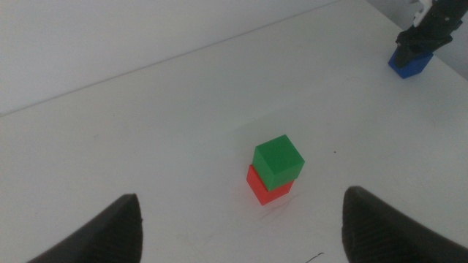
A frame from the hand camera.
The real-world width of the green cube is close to seven centimetres.
